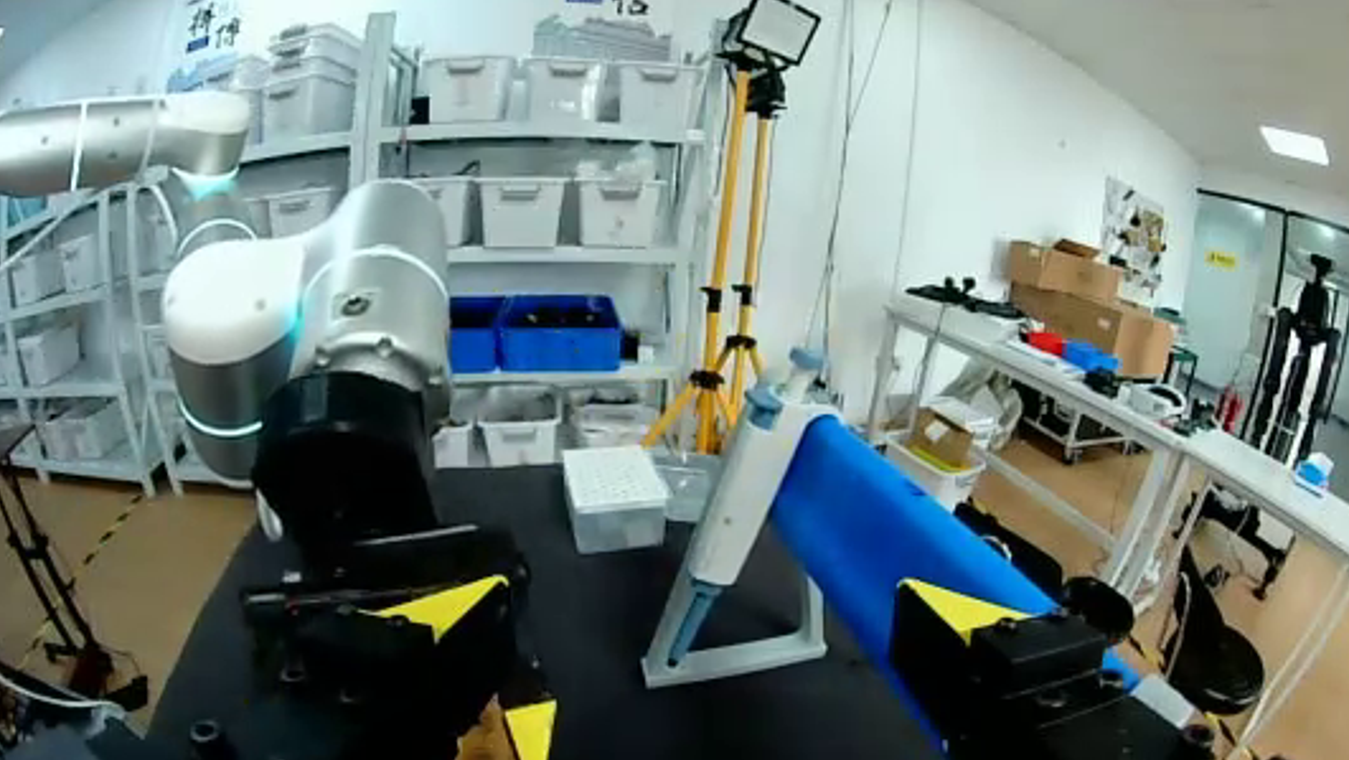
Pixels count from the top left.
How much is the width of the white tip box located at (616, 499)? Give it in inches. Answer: 4.4 inches
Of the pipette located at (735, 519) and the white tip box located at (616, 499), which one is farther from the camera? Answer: The white tip box
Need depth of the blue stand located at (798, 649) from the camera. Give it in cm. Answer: 43.7 centimeters
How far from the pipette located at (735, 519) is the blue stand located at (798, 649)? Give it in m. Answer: 0.224 meters
